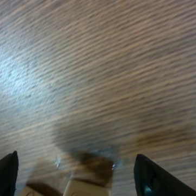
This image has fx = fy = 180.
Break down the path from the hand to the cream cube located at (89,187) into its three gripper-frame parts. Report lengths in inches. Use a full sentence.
To land the fingertips on the cream cube located at (89,187), translate the gripper 0.3 in to the right, 1.3 in down and 0.4 in forward.
